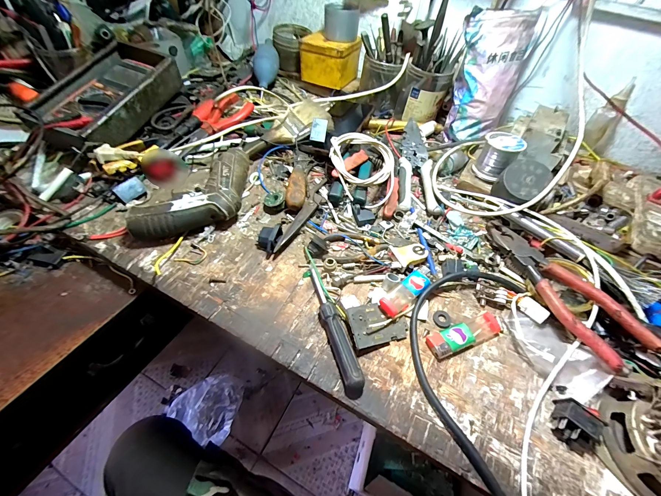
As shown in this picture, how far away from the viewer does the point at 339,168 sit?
39.2 centimetres

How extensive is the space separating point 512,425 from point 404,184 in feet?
1.02

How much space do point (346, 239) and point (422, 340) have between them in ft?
0.49

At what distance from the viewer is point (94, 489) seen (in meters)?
0.81

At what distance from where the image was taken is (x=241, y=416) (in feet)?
3.13

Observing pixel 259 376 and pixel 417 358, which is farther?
pixel 259 376

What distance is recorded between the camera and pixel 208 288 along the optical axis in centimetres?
31.6

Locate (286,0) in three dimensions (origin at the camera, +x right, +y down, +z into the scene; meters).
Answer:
(-0.093, -0.519, 0.584)

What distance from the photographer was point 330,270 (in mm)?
328

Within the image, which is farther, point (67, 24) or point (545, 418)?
point (67, 24)

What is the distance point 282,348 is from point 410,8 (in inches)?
22.11

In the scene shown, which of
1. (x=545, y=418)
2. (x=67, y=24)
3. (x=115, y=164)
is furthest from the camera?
(x=67, y=24)

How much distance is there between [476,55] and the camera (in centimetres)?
42.3

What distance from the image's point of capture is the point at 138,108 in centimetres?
42.3

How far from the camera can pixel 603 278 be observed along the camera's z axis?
0.32 meters

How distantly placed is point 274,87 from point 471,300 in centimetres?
57.2

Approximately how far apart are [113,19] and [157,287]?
585mm

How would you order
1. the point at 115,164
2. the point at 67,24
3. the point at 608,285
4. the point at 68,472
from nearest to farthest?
the point at 608,285 < the point at 115,164 < the point at 67,24 < the point at 68,472

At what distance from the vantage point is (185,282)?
1.042 feet

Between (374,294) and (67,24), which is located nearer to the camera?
(374,294)

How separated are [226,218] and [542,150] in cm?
45.7

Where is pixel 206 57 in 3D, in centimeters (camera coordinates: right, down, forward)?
(-26.9, -41.5, 60.6)

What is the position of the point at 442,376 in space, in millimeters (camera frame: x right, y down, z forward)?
(111, 127, 275)
